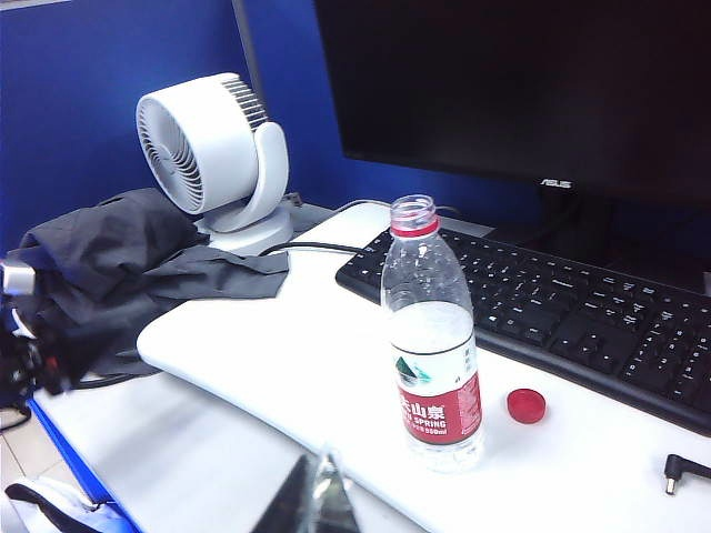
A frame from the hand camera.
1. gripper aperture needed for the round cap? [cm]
3.2 cm
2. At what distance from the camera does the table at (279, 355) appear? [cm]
Somewhere near 56.5 cm.
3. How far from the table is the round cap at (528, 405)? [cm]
roughly 26.8 cm
